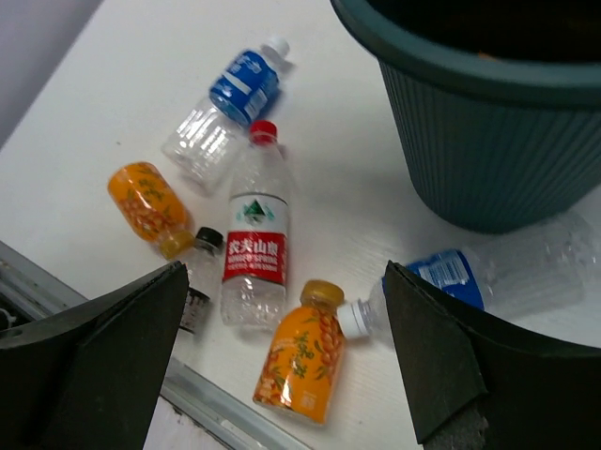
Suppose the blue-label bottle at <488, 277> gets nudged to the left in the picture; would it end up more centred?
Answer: yes
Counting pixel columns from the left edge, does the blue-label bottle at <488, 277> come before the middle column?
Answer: no
